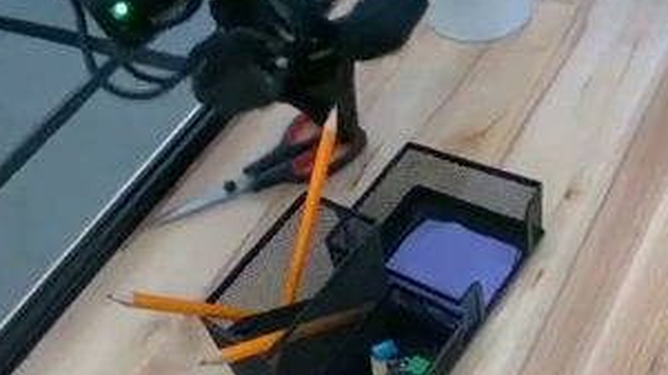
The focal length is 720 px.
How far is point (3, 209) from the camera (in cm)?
200.4
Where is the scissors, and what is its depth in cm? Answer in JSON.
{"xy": [285, 165], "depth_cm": 58.7}
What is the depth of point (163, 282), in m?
0.551
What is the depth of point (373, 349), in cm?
45.8
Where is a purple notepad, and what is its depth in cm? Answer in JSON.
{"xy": [453, 258], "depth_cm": 48.7}
